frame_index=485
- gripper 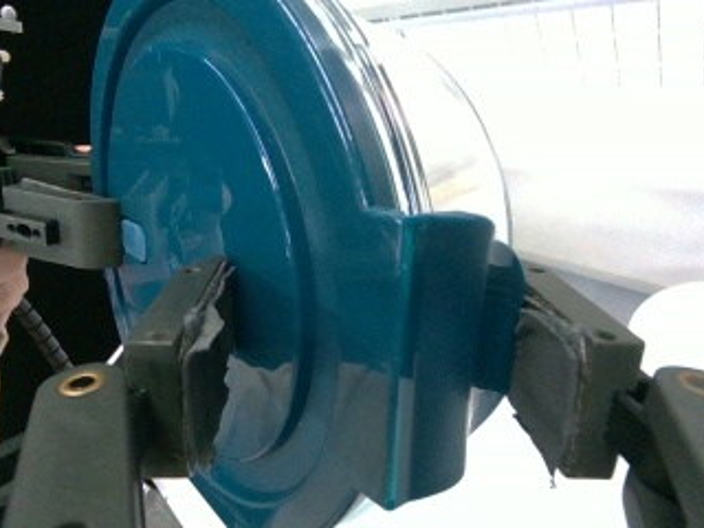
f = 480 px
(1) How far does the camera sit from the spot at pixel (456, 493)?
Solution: 27.8 cm.
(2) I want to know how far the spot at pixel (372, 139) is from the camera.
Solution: 6.8 cm.
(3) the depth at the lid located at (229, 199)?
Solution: 8.9 cm.
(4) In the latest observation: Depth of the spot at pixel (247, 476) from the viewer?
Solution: 10.7 cm.
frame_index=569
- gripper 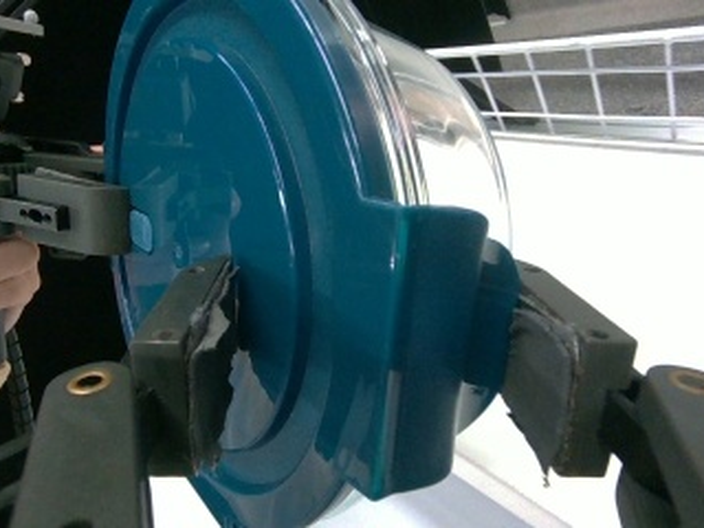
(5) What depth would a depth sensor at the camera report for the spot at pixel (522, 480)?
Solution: 33.1 cm.
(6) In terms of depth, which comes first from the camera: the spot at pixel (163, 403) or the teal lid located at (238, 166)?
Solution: The spot at pixel (163, 403).
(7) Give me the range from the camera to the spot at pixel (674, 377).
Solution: 6.5 cm.
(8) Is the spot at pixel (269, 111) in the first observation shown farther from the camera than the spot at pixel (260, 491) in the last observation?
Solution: No.
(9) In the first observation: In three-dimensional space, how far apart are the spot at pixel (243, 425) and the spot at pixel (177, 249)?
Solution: 4.6 cm.
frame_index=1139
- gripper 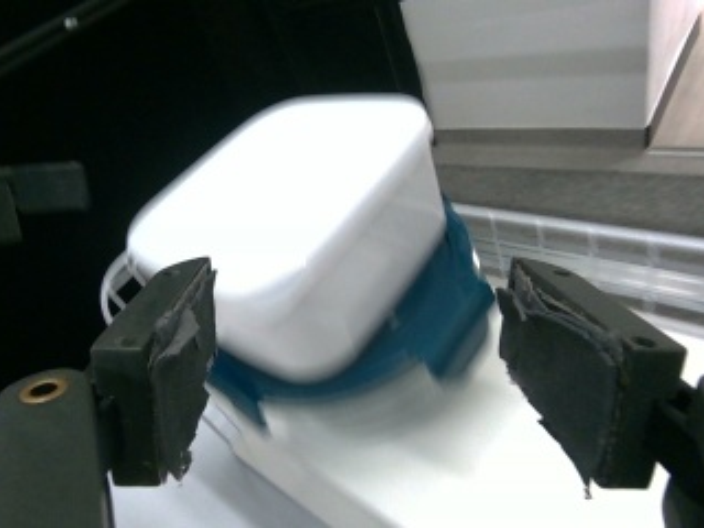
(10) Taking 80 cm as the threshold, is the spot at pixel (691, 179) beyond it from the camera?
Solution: Yes.
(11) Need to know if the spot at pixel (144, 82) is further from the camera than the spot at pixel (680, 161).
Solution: No.
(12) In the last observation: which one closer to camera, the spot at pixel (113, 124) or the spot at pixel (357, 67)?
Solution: The spot at pixel (113, 124).
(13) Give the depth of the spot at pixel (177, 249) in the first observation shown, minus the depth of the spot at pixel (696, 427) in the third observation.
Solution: 5.3 cm.
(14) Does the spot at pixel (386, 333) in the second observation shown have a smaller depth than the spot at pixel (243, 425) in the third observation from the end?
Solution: Yes.
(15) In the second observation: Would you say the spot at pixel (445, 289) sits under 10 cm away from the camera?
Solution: Yes.
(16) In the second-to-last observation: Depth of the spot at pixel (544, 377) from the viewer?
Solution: 7.4 cm.
